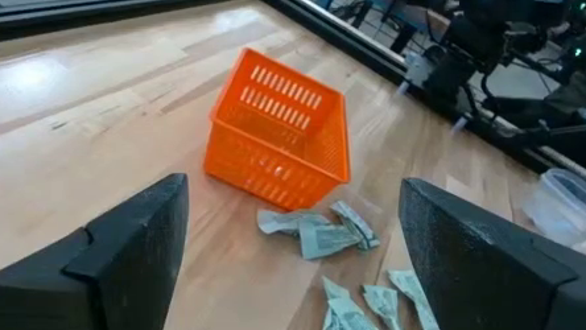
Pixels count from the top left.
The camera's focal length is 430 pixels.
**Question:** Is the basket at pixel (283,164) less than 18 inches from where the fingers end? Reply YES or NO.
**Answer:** YES

